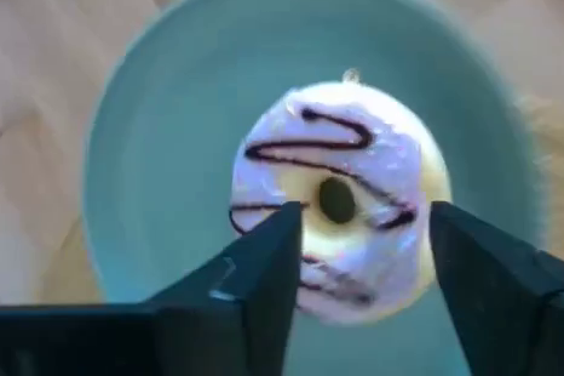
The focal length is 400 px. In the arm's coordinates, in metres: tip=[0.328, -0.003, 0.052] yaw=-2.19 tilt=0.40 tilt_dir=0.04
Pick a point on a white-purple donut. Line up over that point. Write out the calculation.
White-purple donut: pixel (337, 200)
Going straight down, the gripper lands at: (379, 220)
Error right in the image ≈ -0.013 m
Error up in the image ≈ 0.005 m
Image right, in the arm's axes = (cos(yaw), sin(yaw)) = (cos(-2.19), sin(-2.19)) = (-0.580, -0.814)
Image up, in the arm's axes = (-sin(yaw), cos(yaw)) = (0.814, -0.580)
Move = error right · image right + error up · image up = -0.013 · (-0.580, -0.814) + 0.005 · (0.814, -0.580) = (0.012, 0.008) m
New position = tip + move = (0.328, -0.003) + (0.012, 0.008) = (0.340, 0.005) m
Distance to move = √(0.012² + 0.008²) = 0.014 m
Lined up to begin with (within 0.02 m)? 0.014 < 0.02, so yes
